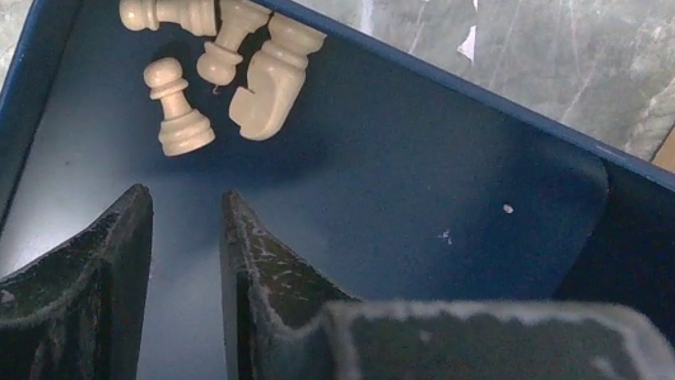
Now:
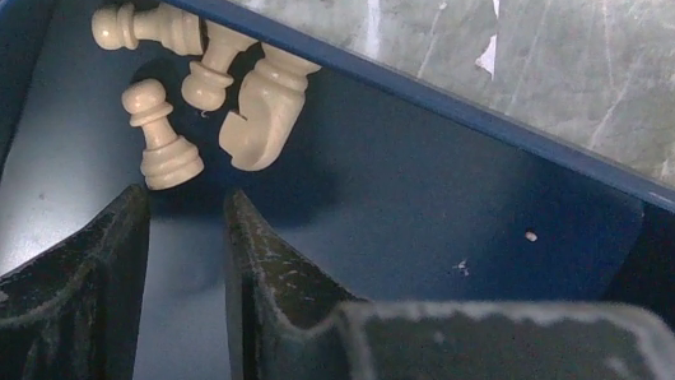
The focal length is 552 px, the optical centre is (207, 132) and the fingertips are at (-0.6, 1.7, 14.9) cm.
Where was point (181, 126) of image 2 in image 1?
[195, 100]
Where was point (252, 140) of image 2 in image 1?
[259, 112]
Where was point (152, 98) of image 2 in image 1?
[170, 74]
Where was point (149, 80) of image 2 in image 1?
[168, 58]
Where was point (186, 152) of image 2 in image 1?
[199, 122]
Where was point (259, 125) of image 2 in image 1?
[265, 98]
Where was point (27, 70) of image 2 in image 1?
[59, 50]
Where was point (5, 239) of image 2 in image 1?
[33, 200]
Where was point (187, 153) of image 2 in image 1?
[200, 124]
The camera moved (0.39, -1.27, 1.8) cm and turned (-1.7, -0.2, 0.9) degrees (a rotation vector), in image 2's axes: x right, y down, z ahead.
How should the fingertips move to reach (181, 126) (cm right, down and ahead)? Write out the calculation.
In image 1: (195, 100)
Lens distortion: small
Without the rotation = (195, 100) rotated by (1.7, 0.2, -0.9) degrees = (196, 84)
Disparity in y = 84 - 126 = -42 px
Pixels from centre = 84 - 132 = -48 px
Depth = (focal length · move down - pixels from centre · move ahead) / disparity = (552 · (-1.27) - (-48) · 1.8) / (-42) = (-701.04 - (-86.4)) / (-42) = -614.64 / (-42) = 14.6 cm
Right of the camera = (x - centre x) · depth / focal length = (181 - 207) · 14.6 / 552 = -0.7 cm
Down from the camera = (y - centre y) · depth / focal length = (126 - 132) · 14.6 / 552 = -0.2 cm
From the fingertips = (right, down, depth) - fingertips = (-0.7, -0.2, 14.6) - (-0.6, 1.7, 14.9) = (-0.1, -1.9, -0.3) cm
Between the fingers? maybe
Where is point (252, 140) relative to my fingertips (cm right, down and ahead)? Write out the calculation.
In image 1: (259, 112)
Lens distortion: small
Without the rotation = (259, 112) rotated by (1.7, 0.2, -0.9) degrees = (261, 95)
Disparity in y = 95 - 140 = -45 px
Pixels from centre = 95 - 132 = -37 px
Depth = (focal length · move down - pixels from centre · move ahead) / disparity = (552 · (-1.27) - (-37) · 1.8) / (-45) = (-701.04 - (-66.6)) / (-45) = -634.44 / (-45) = 14.1 cm
Right of the camera = (x - centre x) · depth / focal length = (252 - 207) · 14.1 / 552 = 1.1 cm
Down from the camera = (y - centre y) · depth / focal length = (140 - 132) · 14.1 / 552 = 0.2 cm
From the fingertips = (right, down, depth) - fingertips = (1.1, 0.2, 14.1) - (-0.6, 1.7, 14.9) = (1.7, -1.5, -0.8) cm
Between the fingers? maybe
